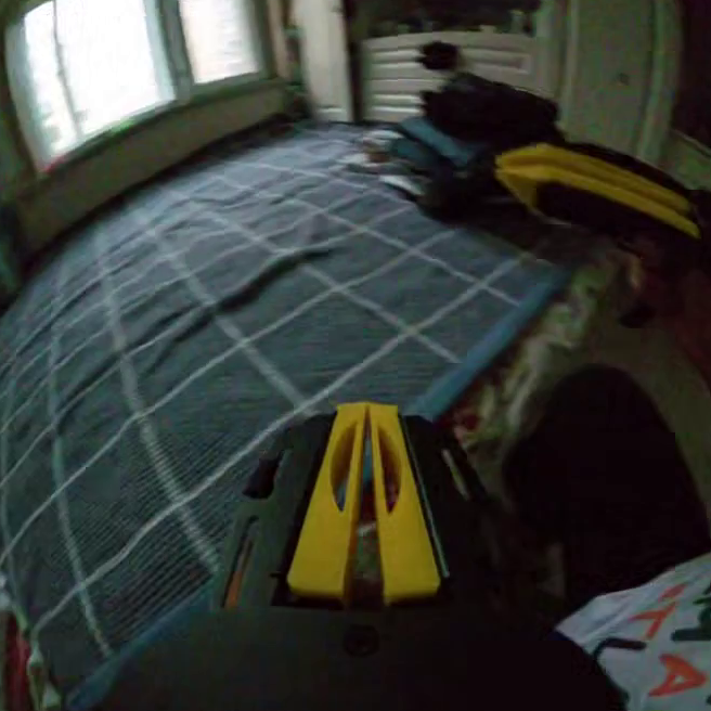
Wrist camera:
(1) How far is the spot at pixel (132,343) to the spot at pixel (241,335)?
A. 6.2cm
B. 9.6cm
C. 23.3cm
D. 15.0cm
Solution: C
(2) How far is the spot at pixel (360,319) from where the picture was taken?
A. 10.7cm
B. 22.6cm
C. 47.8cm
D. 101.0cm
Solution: C
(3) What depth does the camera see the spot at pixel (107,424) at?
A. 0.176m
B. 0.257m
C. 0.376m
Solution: C
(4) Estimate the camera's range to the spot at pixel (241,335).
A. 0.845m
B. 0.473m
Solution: B
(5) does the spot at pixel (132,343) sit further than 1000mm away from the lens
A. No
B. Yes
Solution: A
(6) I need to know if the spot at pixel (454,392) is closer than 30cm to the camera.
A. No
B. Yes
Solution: A
